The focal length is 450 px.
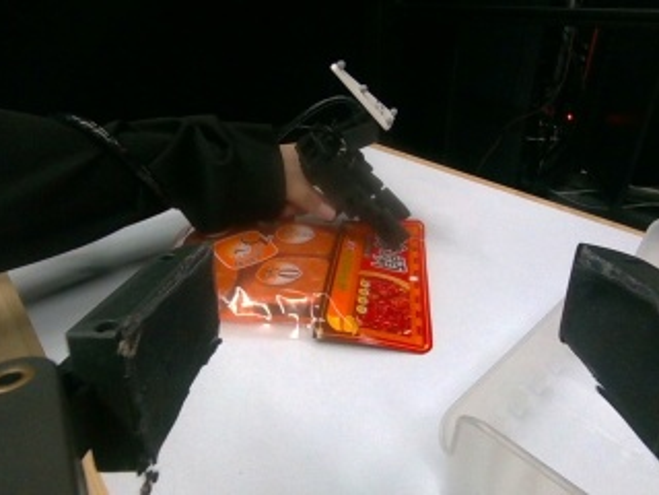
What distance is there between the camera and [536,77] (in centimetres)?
153.7

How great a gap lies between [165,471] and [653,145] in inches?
88.76

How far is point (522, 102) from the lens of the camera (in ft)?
5.086

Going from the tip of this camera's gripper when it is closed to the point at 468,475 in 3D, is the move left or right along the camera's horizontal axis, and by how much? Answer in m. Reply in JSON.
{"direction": "right", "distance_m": 0.046}

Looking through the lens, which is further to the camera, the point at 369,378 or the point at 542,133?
the point at 542,133

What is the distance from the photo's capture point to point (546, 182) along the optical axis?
6.481ft

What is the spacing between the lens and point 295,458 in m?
0.257

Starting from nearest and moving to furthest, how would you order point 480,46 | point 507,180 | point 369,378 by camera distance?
point 369,378 < point 480,46 < point 507,180

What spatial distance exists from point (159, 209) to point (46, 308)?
5.02 inches

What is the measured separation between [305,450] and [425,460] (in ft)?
0.226

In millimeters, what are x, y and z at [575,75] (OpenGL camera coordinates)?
(1045, 730, -1851)

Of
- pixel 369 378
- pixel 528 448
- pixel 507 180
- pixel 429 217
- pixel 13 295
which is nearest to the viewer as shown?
pixel 528 448

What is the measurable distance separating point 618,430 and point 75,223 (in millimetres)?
398

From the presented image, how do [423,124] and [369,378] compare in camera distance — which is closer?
[369,378]

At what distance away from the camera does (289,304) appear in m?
0.350

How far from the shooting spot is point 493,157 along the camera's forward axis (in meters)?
1.686

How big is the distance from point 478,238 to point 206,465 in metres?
0.333

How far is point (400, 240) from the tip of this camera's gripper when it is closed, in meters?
0.322

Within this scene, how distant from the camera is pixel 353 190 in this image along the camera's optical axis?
404 mm

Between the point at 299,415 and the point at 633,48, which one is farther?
the point at 633,48

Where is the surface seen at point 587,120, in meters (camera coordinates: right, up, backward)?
(1.179, 0.578, -1.987)

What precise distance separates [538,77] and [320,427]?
5.419ft

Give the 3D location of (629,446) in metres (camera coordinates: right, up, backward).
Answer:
(0.173, -0.115, -0.251)

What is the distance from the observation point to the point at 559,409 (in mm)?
275

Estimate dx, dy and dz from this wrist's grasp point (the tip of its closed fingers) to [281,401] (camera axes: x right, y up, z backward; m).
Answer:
(-0.044, -0.094, -0.181)

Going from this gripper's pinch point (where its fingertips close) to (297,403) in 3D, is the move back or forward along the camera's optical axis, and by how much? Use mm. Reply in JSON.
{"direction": "forward", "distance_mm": 179}

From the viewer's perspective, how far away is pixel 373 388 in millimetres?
298
